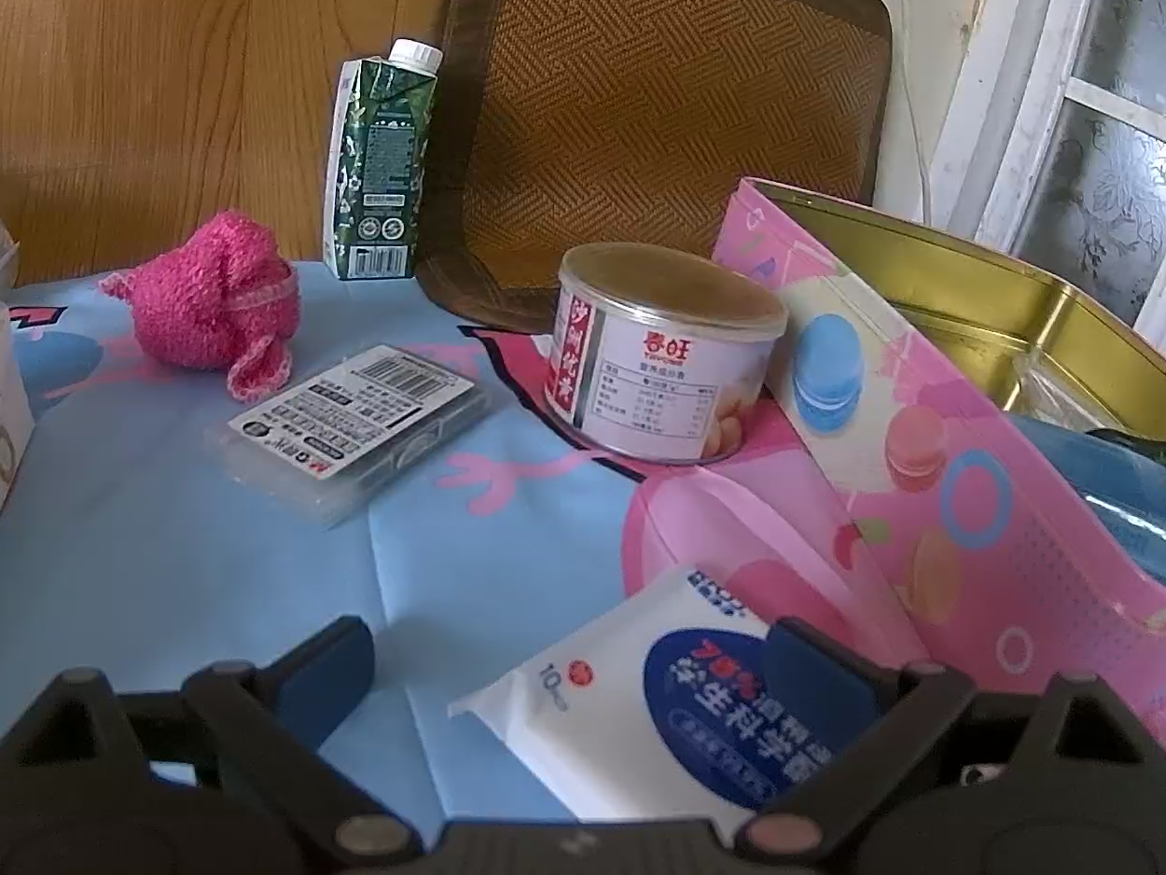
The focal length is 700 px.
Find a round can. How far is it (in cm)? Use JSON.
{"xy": [661, 343], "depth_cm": 22.0}
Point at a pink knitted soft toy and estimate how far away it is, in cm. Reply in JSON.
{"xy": [211, 305], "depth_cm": 21.4}
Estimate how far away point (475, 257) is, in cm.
39.0
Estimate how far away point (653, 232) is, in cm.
45.9
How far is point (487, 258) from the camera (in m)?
0.400
